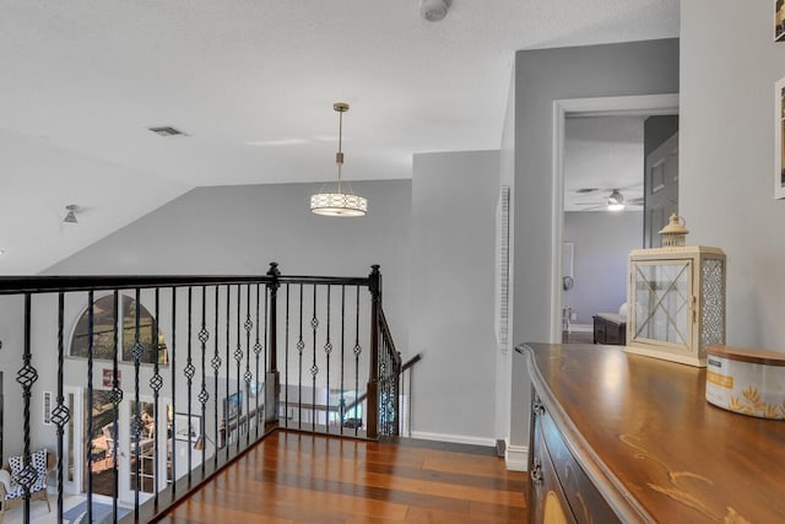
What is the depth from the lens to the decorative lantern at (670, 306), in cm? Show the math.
Edges: (678, 246), (679, 363)
Physical size across the view ~ 30.3 cm
Apparent size = sqrt((679 - 678)**2 + (363 - 246)**2) = 117 px
Focal length ~ 410 px
Depth = focal length * physical size / apparent size = 410 * 30.3 / 117 = 106.2 cm
